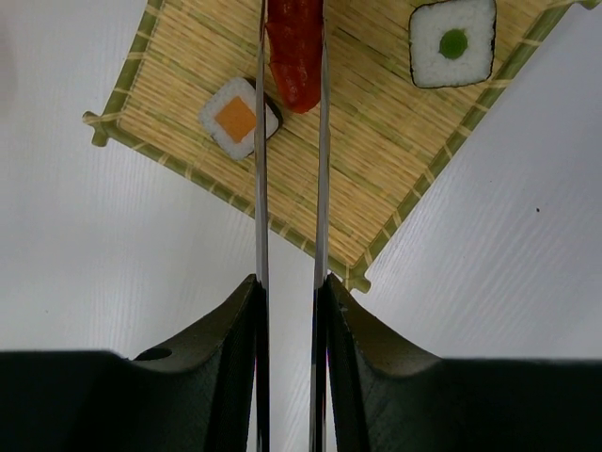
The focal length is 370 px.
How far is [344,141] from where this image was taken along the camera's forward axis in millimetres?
241

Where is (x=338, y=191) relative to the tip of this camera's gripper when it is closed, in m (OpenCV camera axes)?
(0.029, -0.046, 0.103)

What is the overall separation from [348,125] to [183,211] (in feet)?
0.46

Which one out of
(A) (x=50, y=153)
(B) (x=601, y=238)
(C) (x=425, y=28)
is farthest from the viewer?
(A) (x=50, y=153)

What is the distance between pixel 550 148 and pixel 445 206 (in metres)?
0.07

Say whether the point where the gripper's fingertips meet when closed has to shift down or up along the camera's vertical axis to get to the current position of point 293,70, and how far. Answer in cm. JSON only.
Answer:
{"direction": "up", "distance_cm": 10.4}

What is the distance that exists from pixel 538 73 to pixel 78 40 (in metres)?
0.30

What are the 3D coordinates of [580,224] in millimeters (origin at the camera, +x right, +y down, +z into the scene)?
(183, -3, 238)

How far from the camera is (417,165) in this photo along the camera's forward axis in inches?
9.30

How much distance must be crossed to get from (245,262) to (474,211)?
0.17 m

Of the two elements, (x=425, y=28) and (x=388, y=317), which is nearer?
(x=425, y=28)

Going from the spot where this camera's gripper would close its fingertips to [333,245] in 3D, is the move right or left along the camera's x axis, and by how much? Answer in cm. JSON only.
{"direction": "right", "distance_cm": 2.6}

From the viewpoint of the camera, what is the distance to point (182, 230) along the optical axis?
0.962 feet

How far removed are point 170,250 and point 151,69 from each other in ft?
0.45

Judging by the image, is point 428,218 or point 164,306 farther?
point 164,306

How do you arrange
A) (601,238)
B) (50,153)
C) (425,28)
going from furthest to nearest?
1. (50,153)
2. (601,238)
3. (425,28)

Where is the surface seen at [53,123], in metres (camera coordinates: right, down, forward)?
(-0.190, -0.081, 0.280)

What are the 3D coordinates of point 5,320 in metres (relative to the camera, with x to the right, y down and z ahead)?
(-0.301, 0.093, 0.371)

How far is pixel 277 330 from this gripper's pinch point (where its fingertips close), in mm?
178

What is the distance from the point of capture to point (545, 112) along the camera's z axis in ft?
0.71

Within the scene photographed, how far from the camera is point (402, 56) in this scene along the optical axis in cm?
21.7

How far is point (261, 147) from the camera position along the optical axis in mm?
230

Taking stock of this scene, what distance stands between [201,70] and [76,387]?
0.793 feet

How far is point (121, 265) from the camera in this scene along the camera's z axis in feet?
1.04

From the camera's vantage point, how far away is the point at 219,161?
0.848 feet

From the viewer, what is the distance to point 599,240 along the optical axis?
0.786ft

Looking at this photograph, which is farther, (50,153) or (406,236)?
(50,153)
